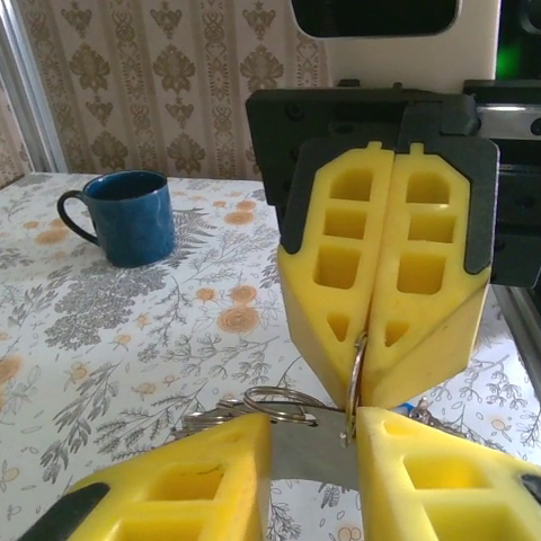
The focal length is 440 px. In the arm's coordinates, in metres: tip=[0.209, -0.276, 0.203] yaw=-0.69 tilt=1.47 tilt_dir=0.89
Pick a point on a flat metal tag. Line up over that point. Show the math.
Flat metal tag: pixel (307, 452)
Spot straight below the gripper: (315, 492)
Offset right in the picture ≈ -0.002 m
Offset up in the picture ≈ 0.007 m
Picture right, in the arm's axes = (cos(yaw), sin(yaw)) = (cos(-0.69), sin(-0.69)) = (0.771, -0.637)
Picture up, in the arm's axes = (-sin(yaw), cos(yaw)) = (0.637, 0.771)
Move = offset right × picture right + offset up × picture up = -0.002 × (0.771, -0.637) + 0.007 × (0.637, 0.771) = (0.003, 0.007) m
New position = tip + move = (0.209, -0.276) + (0.003, 0.007) = (0.212, -0.269) m
Distance to move = √(0.003² + 0.007²) = 0.008 m
Lined up to begin with (within 0.02 m)? 0.008 < 0.02, so yes
